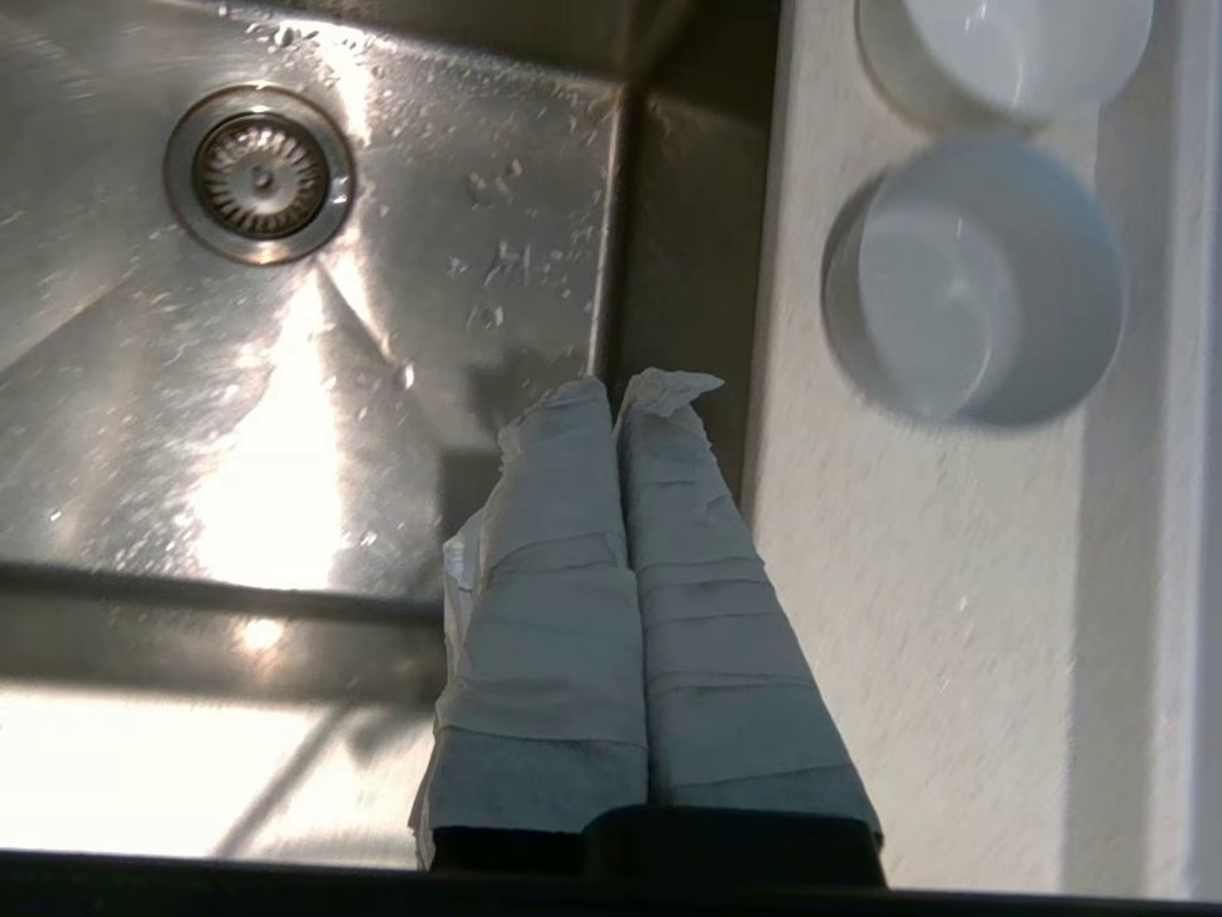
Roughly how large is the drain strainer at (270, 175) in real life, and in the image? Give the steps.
True size ≈ 11.8 cm
Opposite edges: (166, 175), (351, 175)
Size in the image = 351 - 166 = 185 px
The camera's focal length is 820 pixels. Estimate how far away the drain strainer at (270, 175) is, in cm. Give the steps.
Depth = focal length · true size / size in the image = 820 · 11.8 / 185 = 52.3 cm
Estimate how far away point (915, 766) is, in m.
0.34
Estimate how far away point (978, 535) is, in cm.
35.7
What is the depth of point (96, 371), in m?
0.51
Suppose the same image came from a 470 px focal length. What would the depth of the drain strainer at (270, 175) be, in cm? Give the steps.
Depth = focal length · true size / size in the image = 470 · 11.8 / 185 = 30.0 cm
